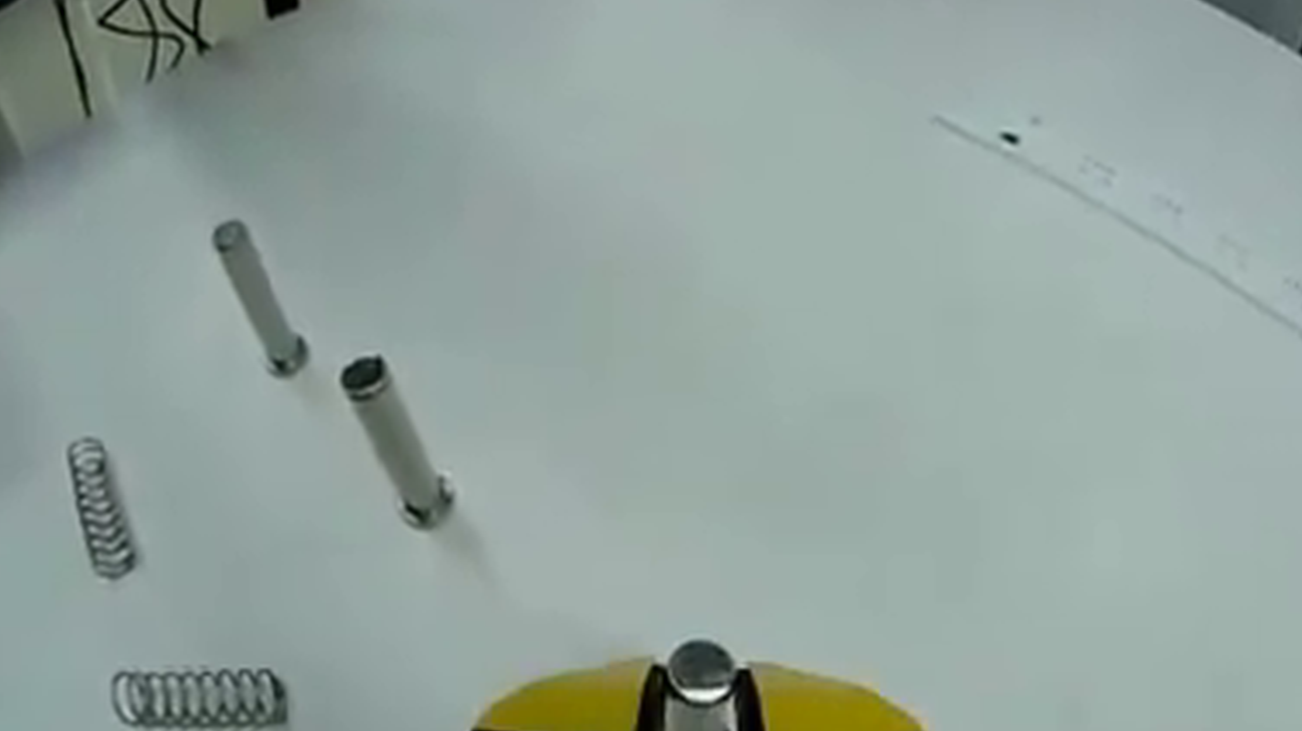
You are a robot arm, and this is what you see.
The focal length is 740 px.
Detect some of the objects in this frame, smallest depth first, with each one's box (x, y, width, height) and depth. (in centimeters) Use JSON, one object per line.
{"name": "metal spring", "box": [111, 669, 176, 62], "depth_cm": 14.3}
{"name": "metal spring", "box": [66, 437, 73, 142], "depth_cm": 18.0}

